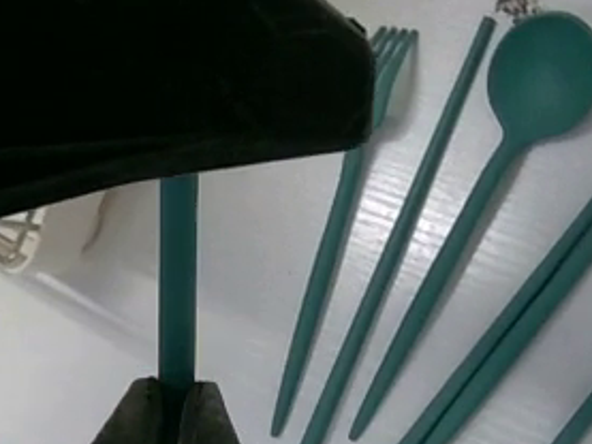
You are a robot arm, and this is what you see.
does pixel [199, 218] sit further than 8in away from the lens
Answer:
Yes
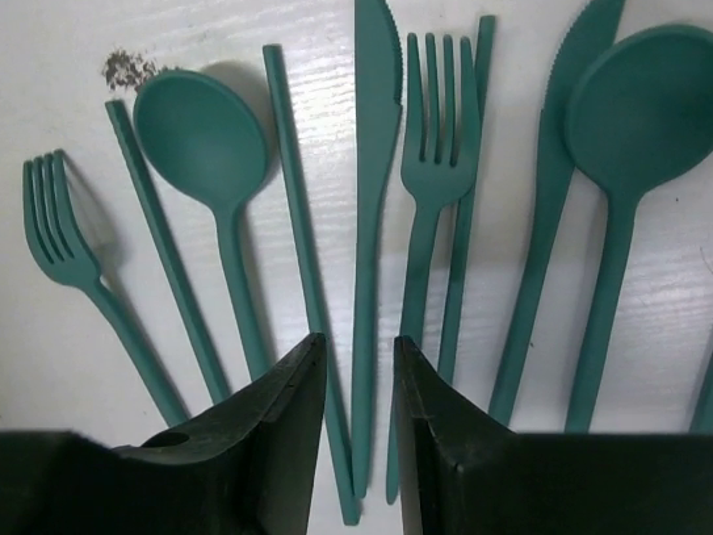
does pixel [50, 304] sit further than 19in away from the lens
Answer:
No
